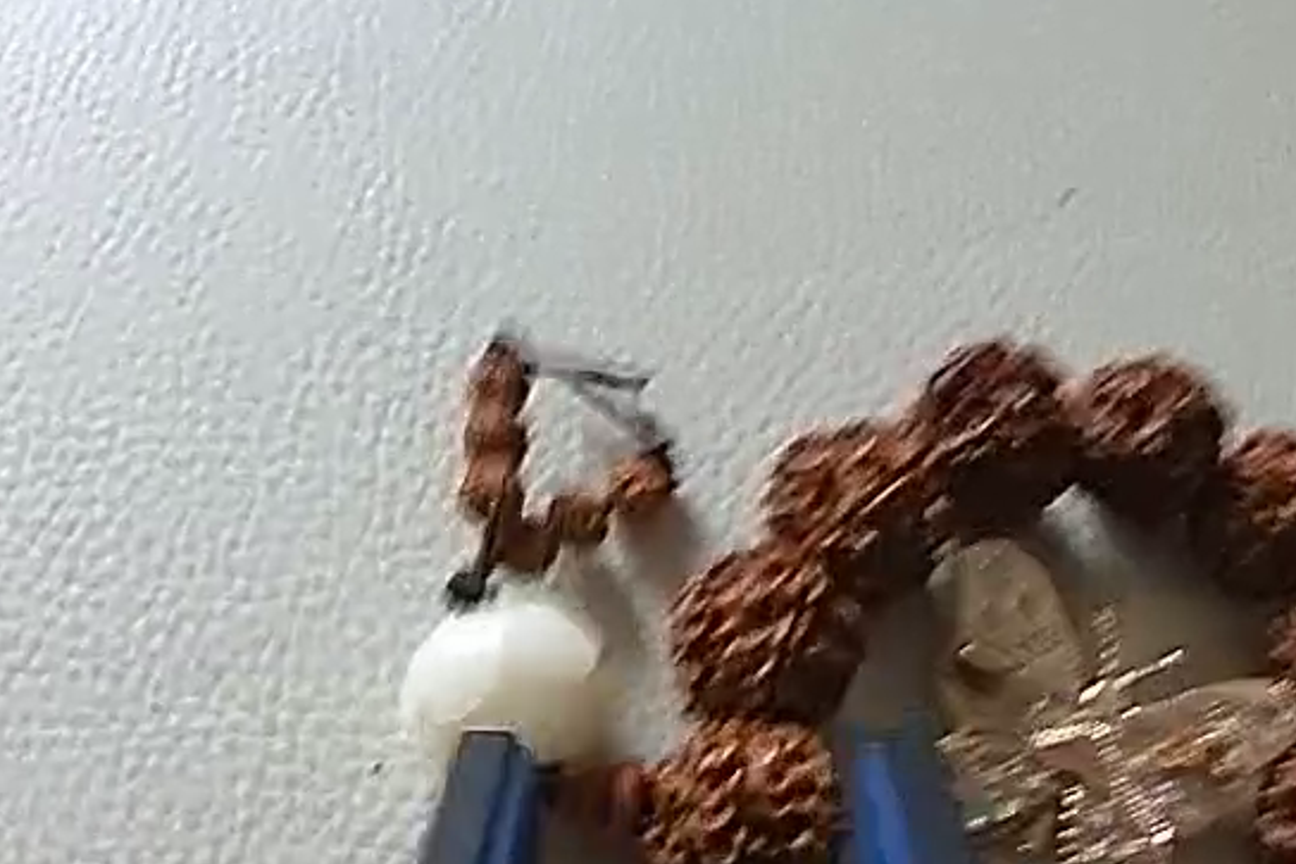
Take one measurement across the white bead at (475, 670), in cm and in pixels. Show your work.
Actual size ≈ 1.9 cm
Edge pixels: (403, 670), (608, 670)
Apparent size = 608 - 403 = 205 px
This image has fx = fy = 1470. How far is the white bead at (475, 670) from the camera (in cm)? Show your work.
Distance from the camera = focal length × actual size / apparent size = 1470 × 1.9 / 205 = 13.6 cm
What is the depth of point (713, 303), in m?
0.165
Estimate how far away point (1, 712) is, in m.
0.130
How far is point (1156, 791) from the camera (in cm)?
13.8
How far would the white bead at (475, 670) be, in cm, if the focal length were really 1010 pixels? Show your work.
Distance from the camera = focal length × actual size / apparent size = 1010 × 1.9 / 205 = 9.4 cm
